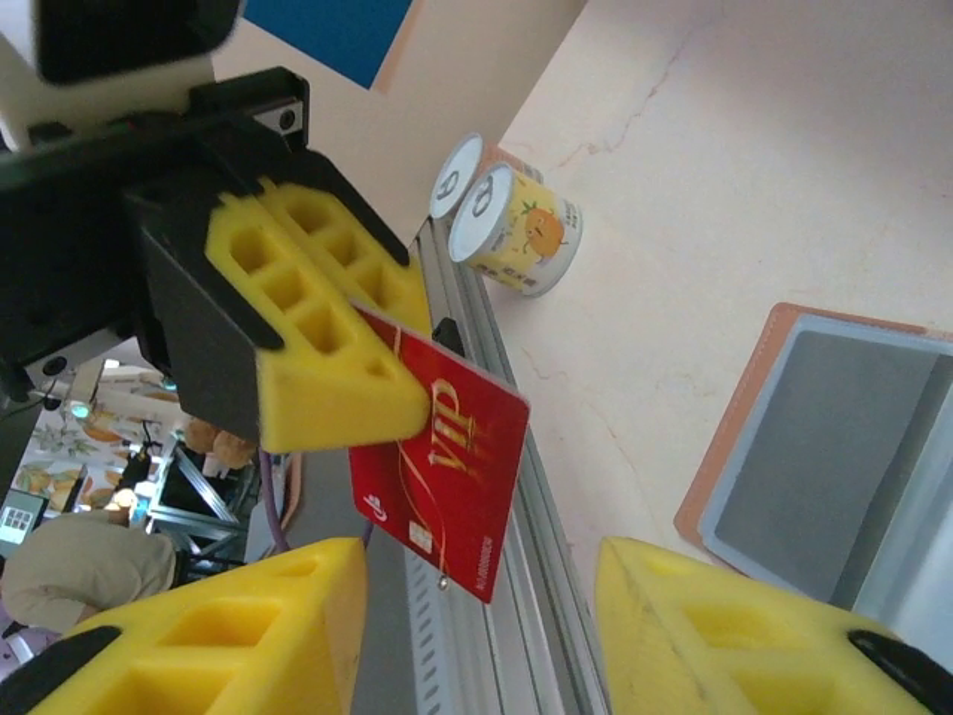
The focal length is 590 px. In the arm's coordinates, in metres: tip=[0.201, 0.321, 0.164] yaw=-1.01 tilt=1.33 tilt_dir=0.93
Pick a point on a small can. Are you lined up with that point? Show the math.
Small can: at (514, 224)
Going straight down, the gripper lands at: (941, 674)
Error right in the picture ≈ -0.110 m
Error up in the picture ≈ 0.268 m
Picture right, in the arm's axes = (cos(yaw), sin(yaw)) = (cos(-1.01), sin(-1.01)) = (0.532, -0.847)
Picture up, in the arm's axes = (-sin(yaw), cos(yaw)) = (0.847, 0.532)
Move = error right × picture right + error up × picture up = -0.110 × (0.532, -0.847) + 0.268 × (0.847, 0.532) = (0.168, 0.236) m
New position = tip + move = (0.201, 0.321) + (0.168, 0.236) = (0.369, 0.557) m
Length of the move = √(0.168² + 0.236²) = 0.290 m
Lined up (within 0.02 m)? 0.290 ≥ 0.02, so no
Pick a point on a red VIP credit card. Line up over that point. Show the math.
Red VIP credit card: at (447, 477)
Going straight down, the gripper lands at: (941, 674)
Error right in the picture ≈ -0.035 m
Error up in the picture ≈ 0.034 m
Picture right, in the arm's axes = (cos(yaw), sin(yaw)) = (cos(-1.01), sin(-1.01)) = (0.532, -0.847)
Picture up, in the arm's axes = (-sin(yaw), cos(yaw)) = (0.847, 0.532)
Move = error right × picture right + error up × picture up = -0.035 × (0.532, -0.847) + 0.034 × (0.847, 0.532) = (0.010, 0.048) m
New position = tip + move = (0.201, 0.321) + (0.010, 0.048) = (0.211, 0.369) m
Length of the move = √(0.010² + 0.048²) = 0.049 m
Lined up before moving (within 0.02 m)? 0.049 ≥ 0.02, so no
